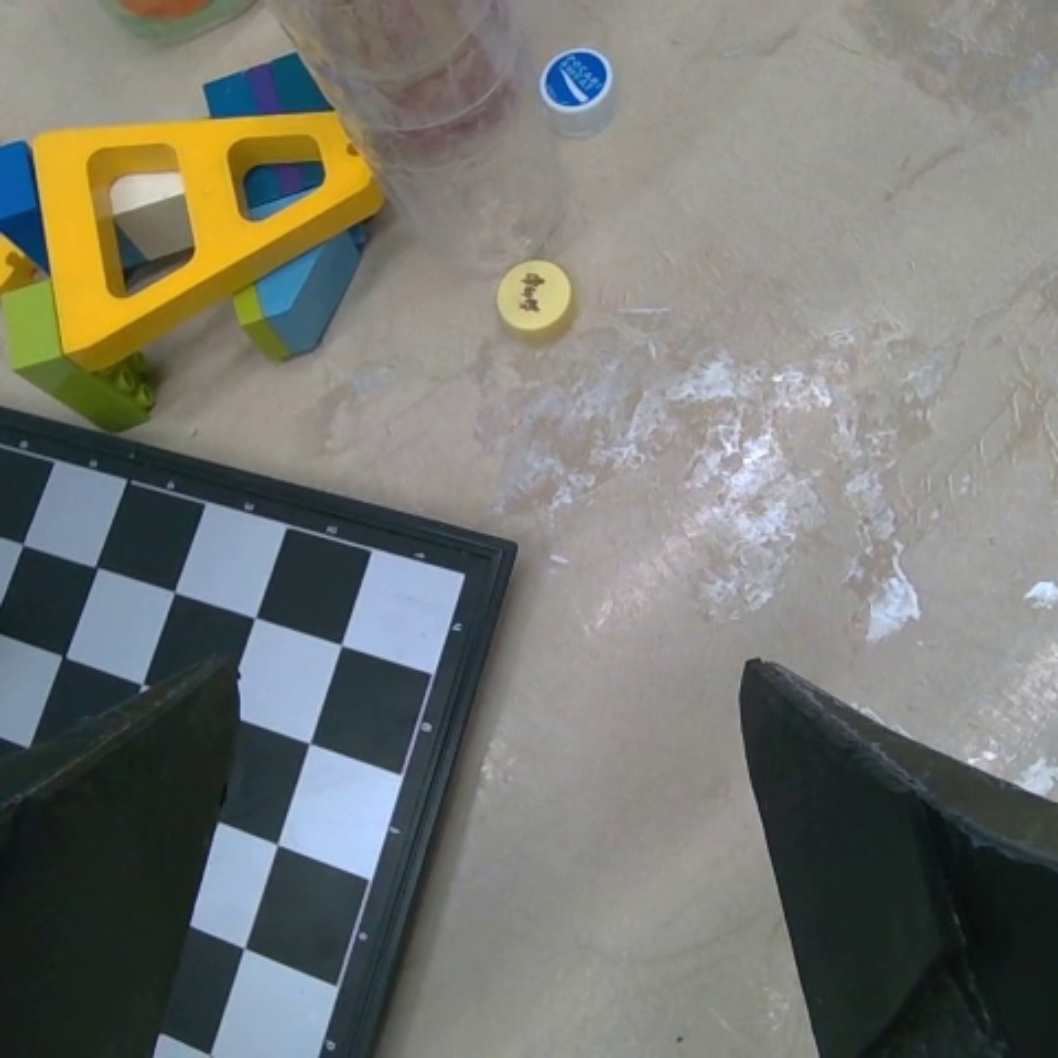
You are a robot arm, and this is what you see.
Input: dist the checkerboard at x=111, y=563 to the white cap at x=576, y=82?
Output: 0.260 meters
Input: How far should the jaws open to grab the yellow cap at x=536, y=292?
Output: 0.029 meters
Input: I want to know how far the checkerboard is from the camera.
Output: 0.327 meters
